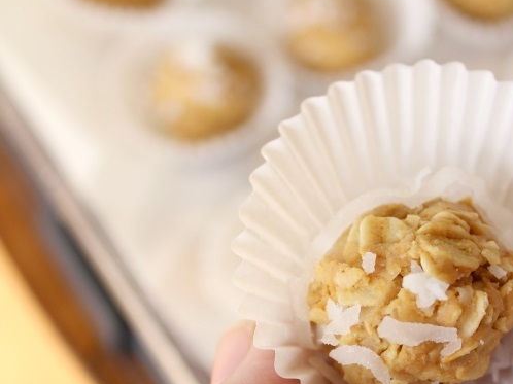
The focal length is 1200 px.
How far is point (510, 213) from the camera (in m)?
0.208
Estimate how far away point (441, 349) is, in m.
0.191
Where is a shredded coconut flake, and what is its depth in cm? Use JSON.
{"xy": [419, 335], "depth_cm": 19.0}
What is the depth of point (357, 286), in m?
0.193
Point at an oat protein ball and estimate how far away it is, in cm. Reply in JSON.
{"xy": [416, 300], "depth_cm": 18.9}
